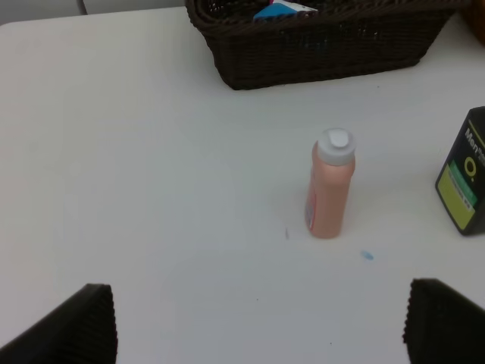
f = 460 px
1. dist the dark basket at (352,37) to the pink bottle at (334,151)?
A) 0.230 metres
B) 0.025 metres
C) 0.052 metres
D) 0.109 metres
A) 0.230 metres
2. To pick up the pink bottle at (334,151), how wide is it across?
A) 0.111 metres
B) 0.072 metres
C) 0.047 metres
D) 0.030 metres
D) 0.030 metres
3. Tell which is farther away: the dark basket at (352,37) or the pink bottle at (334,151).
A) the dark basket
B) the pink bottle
A) the dark basket
